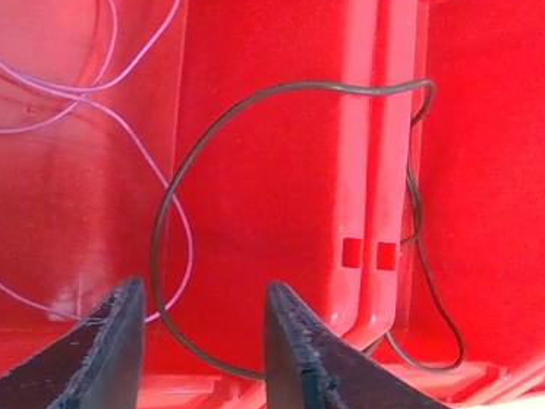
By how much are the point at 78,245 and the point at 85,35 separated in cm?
6.3

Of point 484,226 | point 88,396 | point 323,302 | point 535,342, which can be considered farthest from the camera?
point 484,226

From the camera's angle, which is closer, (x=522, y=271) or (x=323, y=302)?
(x=323, y=302)

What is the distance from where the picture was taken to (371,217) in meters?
0.154

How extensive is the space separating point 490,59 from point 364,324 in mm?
153

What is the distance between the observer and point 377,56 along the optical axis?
0.517 ft

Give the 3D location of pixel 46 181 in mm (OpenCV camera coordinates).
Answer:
(-66, -7, 179)

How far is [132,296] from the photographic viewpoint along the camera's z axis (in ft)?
0.447

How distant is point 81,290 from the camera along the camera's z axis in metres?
0.186

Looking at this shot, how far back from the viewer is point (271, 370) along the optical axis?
0.465 feet

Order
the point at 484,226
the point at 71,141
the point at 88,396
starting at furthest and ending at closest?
the point at 484,226 > the point at 71,141 > the point at 88,396

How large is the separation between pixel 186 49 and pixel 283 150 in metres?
0.065

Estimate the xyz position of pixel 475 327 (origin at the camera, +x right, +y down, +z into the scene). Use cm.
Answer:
(7.8, 4.8, 25.4)

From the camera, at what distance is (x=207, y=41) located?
0.198m

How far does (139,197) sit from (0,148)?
45mm

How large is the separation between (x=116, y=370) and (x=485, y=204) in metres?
0.188

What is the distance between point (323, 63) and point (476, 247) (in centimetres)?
13.1

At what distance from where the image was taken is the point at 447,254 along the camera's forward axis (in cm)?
26.7

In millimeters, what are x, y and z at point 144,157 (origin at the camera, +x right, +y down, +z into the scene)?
(-41, -15, 199)

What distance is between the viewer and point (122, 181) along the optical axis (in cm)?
19.4

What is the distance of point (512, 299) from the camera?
244 mm

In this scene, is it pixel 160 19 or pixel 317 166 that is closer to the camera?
pixel 317 166

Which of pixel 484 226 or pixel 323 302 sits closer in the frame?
pixel 323 302
